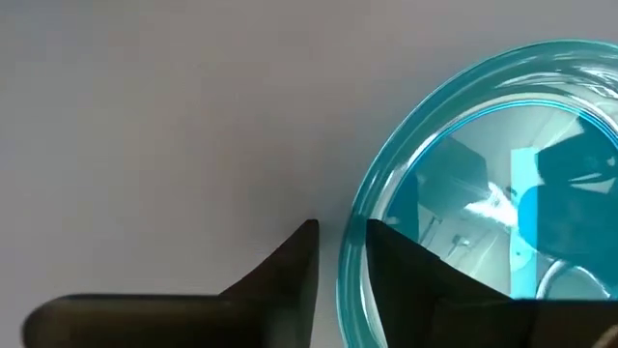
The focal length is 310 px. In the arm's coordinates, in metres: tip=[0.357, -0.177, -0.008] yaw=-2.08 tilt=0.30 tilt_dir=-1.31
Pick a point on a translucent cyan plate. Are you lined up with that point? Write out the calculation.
Translucent cyan plate: pixel (490, 179)
Where the gripper would land: (338, 229)
Offset right in the picture: about 0.064 m
Offset up in the picture: about 0.015 m
Picture right, in the arm's axes = (cos(yaw), sin(yaw)) = (cos(-2.08), sin(-2.08)) = (-0.487, -0.873)
Picture up, in the arm's axes = (-sin(yaw), cos(yaw)) = (0.873, -0.487)
Move = offset right * picture right + offset up * picture up = 0.064 * (-0.487, -0.873) + 0.015 * (0.873, -0.487) = (-0.018, -0.063) m
Target = tip + move = (0.357, -0.177) + (-0.018, -0.063) = (0.339, -0.240) m
Length of the move = sqrt((-0.018)^2 + (-0.063)^2) = 0.066 m
Lined up (within 0.02 m)? 0.066 >= 0.02, so no
